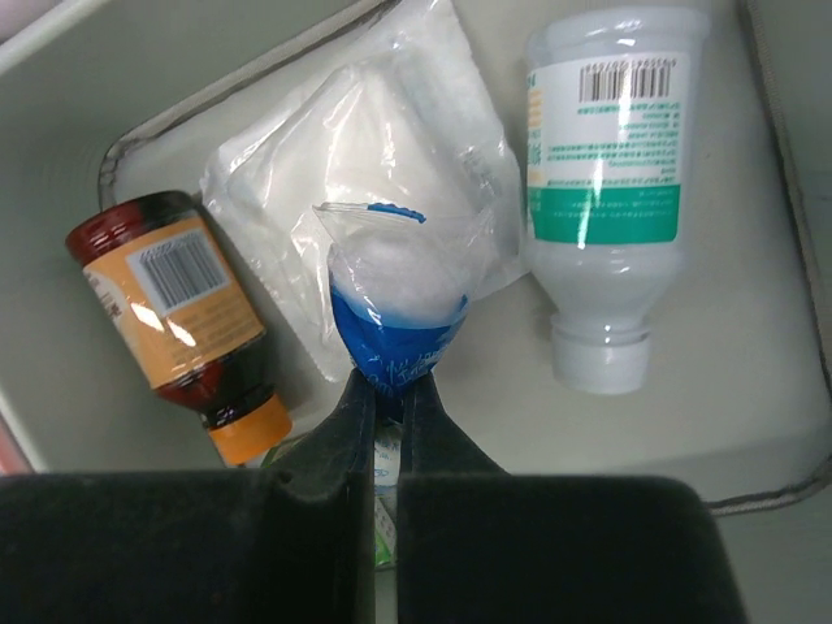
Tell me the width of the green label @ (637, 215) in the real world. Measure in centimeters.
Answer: About 1.4 cm, judging by the image.
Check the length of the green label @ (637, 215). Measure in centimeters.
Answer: 3.7 cm, roughly.
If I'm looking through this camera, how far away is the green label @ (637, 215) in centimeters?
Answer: The green label @ (637, 215) sits about 12.7 cm away.
